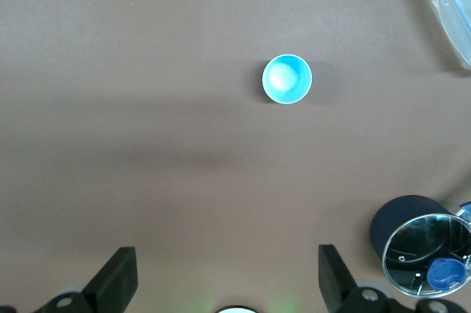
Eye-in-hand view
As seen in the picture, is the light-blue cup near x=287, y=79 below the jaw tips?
no
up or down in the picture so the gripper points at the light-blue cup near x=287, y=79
up
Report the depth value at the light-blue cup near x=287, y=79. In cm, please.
about 55.1 cm
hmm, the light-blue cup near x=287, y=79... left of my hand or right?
right
